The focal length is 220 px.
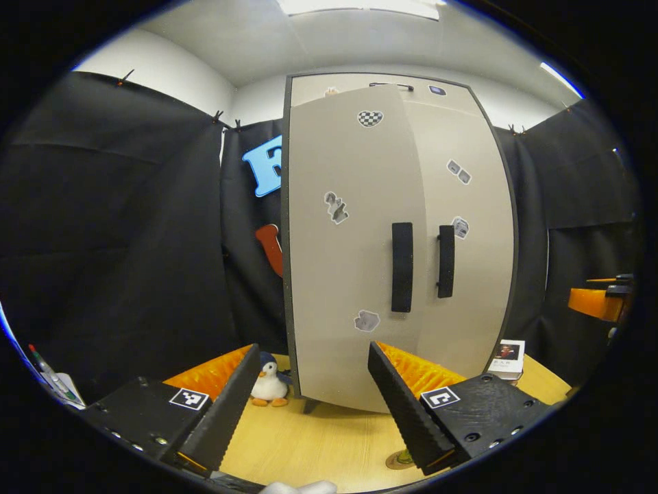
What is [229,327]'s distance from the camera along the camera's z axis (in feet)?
3.185

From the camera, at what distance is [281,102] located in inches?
55.47

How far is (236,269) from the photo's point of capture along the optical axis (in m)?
1.015

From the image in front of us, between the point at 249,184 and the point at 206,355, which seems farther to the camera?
the point at 249,184

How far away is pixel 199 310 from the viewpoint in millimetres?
807

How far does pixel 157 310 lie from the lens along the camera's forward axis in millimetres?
609

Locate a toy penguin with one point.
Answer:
[270, 385]

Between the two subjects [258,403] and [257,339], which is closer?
[258,403]

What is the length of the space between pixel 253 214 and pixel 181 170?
1.456ft

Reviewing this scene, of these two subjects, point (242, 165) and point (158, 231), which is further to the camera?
point (242, 165)

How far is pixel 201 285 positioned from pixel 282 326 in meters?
0.479

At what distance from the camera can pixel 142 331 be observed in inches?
20.71

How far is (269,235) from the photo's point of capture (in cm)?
101.2

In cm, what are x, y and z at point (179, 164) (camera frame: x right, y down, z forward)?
(-64.2, -41.6, 73.1)

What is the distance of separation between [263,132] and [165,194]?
675mm

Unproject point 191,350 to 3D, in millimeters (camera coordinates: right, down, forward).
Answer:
(-589, 516, 714)

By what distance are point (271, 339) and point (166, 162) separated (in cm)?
110.3

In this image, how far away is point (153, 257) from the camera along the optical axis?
0.626m
